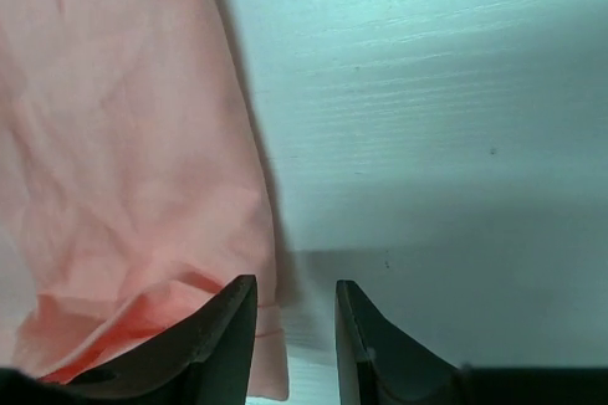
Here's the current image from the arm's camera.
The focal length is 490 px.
Question: Figure out the distance from the fingertips to the cloth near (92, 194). Use inches. No need to be exact.
Answer: 4 inches

